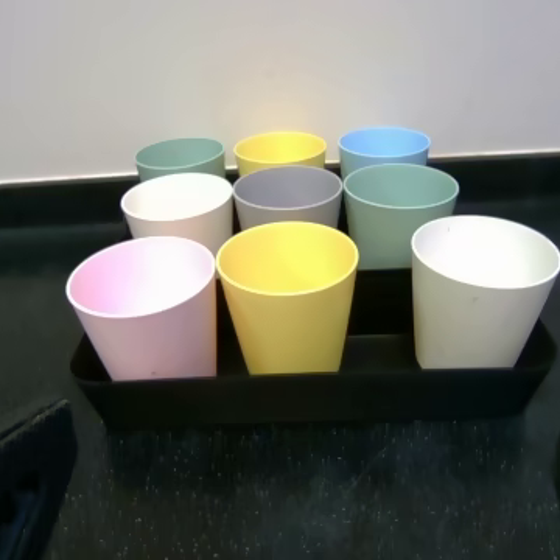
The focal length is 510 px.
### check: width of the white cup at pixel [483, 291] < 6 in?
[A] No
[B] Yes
B

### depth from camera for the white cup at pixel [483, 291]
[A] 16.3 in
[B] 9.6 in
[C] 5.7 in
B

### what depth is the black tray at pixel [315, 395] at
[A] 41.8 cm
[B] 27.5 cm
B

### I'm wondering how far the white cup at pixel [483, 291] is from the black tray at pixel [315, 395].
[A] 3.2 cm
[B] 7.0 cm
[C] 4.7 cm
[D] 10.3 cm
D

